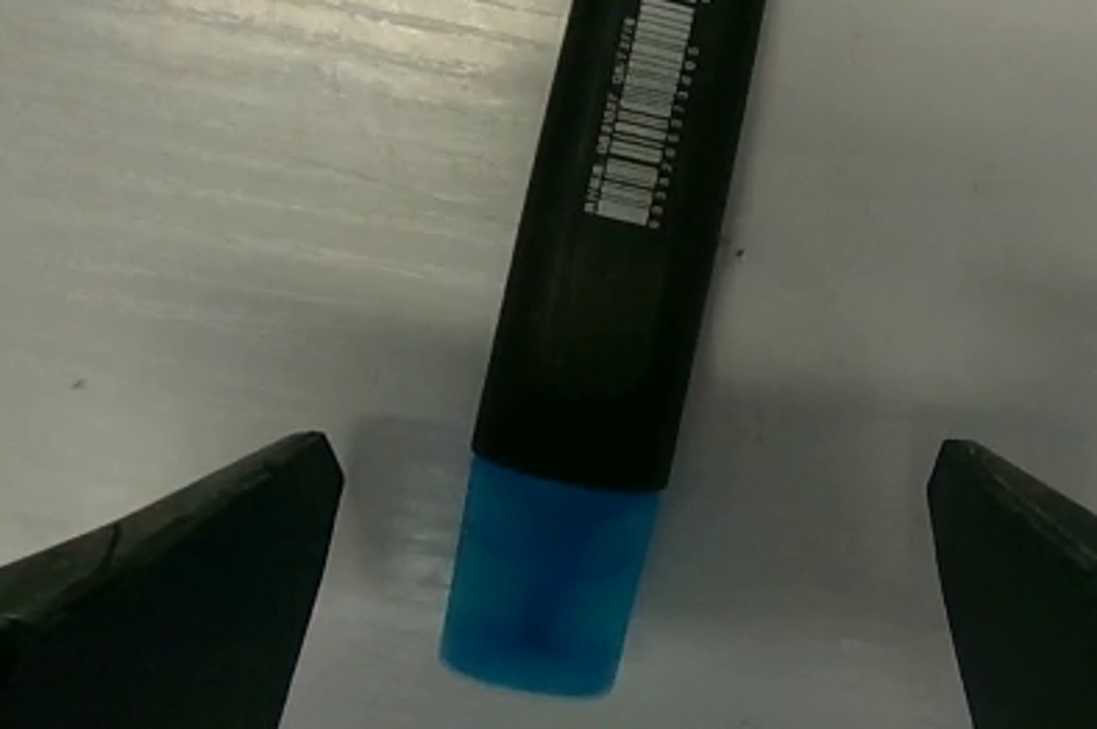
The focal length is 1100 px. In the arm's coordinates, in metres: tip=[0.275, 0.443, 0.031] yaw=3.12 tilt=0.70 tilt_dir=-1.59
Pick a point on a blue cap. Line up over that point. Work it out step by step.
Blue cap: pixel (552, 585)
Where the gripper would land: (627, 466)
Offset right in the image ≈ -0.011 m
Offset up in the image ≈ -0.016 m
Image right, in the arm's axes = (cos(yaw), sin(yaw)) = (cos(3.12), sin(3.12)) = (-1.000, 0.022)
Image up, in the arm's axes = (-sin(yaw), cos(yaw)) = (-0.022, -1.000)
Move = offset right × image right + offset up × image up = -0.011 × (-1.000, 0.022) + (-0.016) × (-0.022, -1.000) = (0.011, 0.016) m
Target = tip + move = (0.275, 0.443) + (0.011, 0.016) = (0.286, 0.459) m
Length of the move = √(0.011² + 0.016²) = 0.019 m
Lined up already (within 0.02 m)? 0.019 < 0.02, so yes
